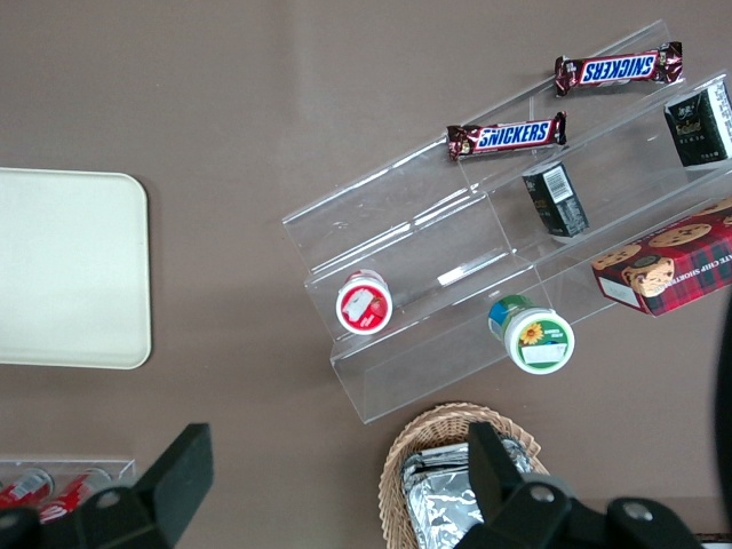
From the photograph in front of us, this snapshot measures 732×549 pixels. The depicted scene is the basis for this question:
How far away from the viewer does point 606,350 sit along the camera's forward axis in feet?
1.939

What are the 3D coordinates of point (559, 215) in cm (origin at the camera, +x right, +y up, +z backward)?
(18.3, 5.4, -44.6)

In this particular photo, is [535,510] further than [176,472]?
No

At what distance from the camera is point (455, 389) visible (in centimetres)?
60.6

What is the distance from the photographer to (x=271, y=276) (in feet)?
1.903

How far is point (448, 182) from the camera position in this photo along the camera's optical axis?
0.556 meters

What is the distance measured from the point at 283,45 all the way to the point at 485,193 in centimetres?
29.8

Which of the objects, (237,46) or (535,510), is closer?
(535,510)

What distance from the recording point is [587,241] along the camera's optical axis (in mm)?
522

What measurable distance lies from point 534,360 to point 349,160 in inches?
12.93

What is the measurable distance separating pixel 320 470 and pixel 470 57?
56.5 centimetres

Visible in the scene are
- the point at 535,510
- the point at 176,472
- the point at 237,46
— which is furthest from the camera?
the point at 237,46

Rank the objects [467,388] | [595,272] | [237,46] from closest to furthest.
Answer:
[595,272] < [237,46] < [467,388]

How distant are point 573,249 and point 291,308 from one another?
346 mm

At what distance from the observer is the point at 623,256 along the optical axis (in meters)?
0.403

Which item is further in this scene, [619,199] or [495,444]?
[619,199]

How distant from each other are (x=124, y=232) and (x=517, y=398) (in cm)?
55.3

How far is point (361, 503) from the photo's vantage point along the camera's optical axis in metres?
0.633

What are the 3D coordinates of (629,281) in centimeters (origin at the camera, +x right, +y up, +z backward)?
(20.4, -0.9, -36.3)

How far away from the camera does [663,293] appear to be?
34.9cm

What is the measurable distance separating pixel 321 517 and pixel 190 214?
44.9 centimetres

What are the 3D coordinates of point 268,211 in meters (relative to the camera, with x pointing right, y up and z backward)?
(-0.131, 0.075, -0.567)

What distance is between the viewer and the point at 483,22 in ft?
1.732
